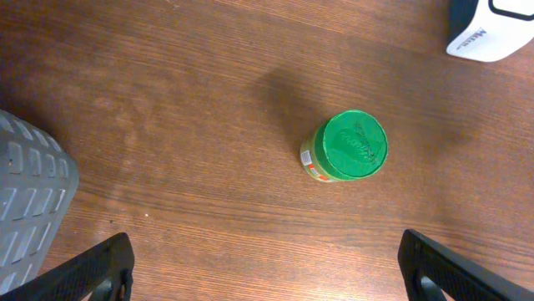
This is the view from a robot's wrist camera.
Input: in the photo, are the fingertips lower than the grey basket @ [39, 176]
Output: yes
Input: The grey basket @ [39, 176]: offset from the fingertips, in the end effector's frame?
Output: left 17.6 cm, down 3.7 cm, forward 10.6 cm
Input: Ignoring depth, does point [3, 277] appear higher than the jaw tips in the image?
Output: no
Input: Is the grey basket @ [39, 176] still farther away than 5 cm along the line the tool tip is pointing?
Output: yes
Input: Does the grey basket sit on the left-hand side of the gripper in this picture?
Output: yes
